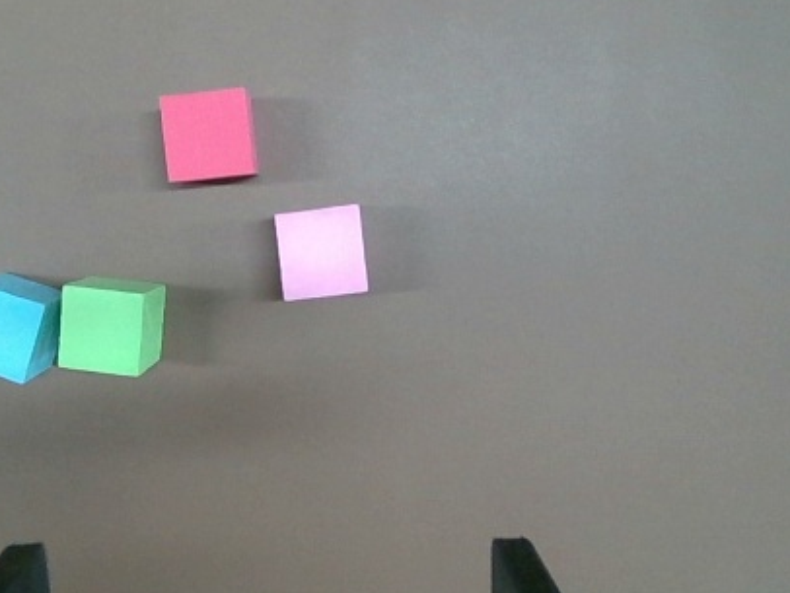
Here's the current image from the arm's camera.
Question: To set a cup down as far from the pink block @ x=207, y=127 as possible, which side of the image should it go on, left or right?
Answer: Right.

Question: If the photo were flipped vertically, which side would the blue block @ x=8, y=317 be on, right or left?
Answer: Left.

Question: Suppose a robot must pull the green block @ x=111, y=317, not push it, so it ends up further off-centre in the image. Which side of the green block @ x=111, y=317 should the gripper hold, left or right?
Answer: Left.

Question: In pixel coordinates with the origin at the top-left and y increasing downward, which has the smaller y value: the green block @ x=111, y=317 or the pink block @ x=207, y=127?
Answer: The pink block.

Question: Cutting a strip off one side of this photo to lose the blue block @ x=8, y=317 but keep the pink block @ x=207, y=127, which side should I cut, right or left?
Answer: Left.

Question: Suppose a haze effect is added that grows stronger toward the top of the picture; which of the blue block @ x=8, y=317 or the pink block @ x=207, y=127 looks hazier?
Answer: The pink block.

